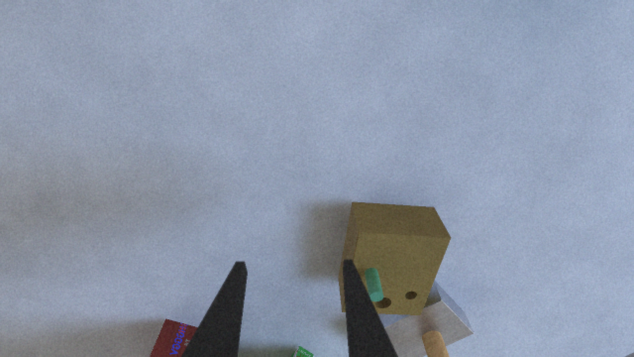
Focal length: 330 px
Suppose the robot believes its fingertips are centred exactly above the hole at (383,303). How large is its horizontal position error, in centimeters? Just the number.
9

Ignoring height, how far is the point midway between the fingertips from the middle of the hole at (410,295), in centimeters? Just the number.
9

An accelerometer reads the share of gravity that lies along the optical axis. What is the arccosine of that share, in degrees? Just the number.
31

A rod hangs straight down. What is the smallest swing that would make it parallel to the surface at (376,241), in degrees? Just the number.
90

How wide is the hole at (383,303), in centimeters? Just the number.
1

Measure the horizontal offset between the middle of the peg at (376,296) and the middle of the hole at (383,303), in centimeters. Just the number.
3

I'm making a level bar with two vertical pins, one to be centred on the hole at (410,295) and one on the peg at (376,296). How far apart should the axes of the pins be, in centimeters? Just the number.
3

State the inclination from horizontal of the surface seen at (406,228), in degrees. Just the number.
90

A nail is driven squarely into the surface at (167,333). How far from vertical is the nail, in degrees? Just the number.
90

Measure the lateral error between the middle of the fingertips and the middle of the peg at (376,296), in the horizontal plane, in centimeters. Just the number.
6

